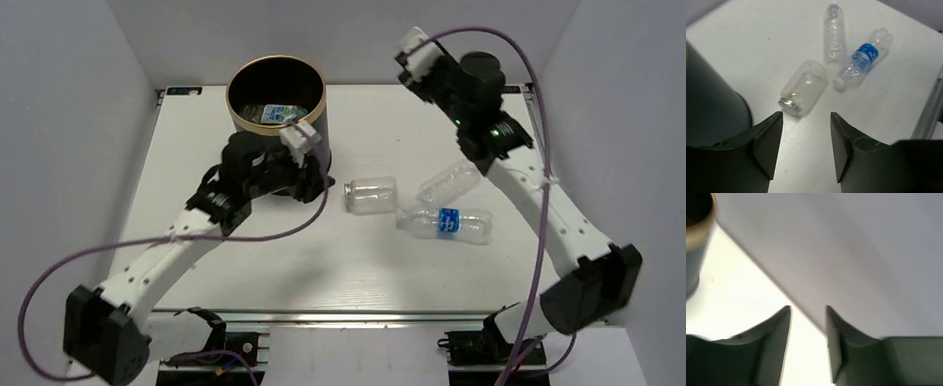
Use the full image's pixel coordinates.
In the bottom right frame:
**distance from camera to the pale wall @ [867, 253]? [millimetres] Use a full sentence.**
The pale wall @ [867, 253] has a depth from the camera of 433 mm.

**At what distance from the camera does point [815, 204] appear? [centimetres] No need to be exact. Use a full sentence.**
The camera sees point [815, 204] at a depth of 41 cm.

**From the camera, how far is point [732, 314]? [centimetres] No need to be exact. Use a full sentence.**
The range from the camera to point [732, 314] is 48 cm.

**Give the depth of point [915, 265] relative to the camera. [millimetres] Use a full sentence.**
The camera is separated from point [915, 265] by 401 mm.

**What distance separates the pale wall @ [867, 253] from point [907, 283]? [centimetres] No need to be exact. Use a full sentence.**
Between the pale wall @ [867, 253] and point [907, 283], the distance is 14 cm.

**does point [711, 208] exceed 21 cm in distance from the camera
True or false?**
True.

